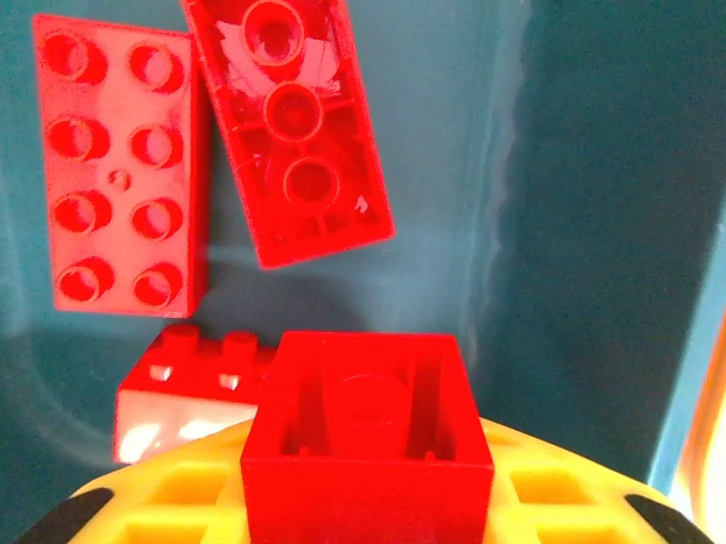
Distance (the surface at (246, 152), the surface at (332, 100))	2 centimetres
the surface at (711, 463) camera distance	9 centimetres
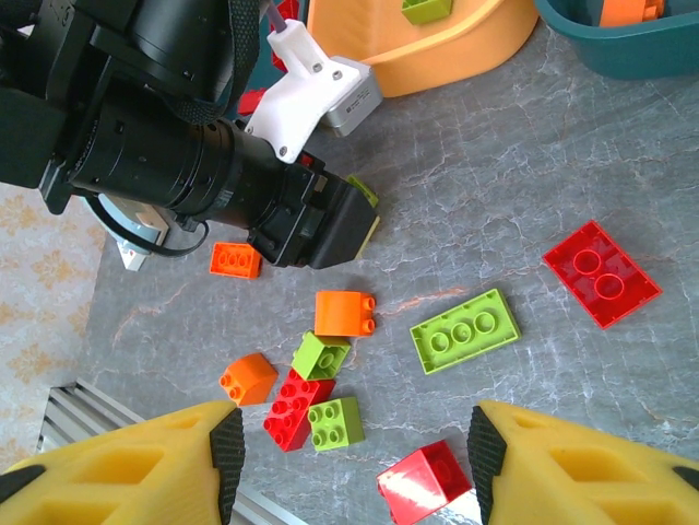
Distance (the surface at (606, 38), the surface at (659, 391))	17 centimetres
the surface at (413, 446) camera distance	28 centimetres
